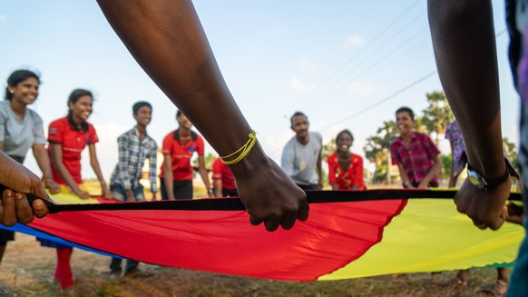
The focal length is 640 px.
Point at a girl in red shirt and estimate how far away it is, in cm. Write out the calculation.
Pixel: (70, 165)
Edges: (63, 287), (79, 89)
Apparent span = √((79 - 63)² + (287 - 89)²) = 199 px
Physical span ≈ 153.0 cm
Distance from the camera = focal length · physical span / apparent span = 640 · 153.0 / 199 = 492.1 cm
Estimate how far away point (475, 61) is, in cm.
207.0
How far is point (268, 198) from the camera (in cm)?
206.4
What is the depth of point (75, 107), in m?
5.04
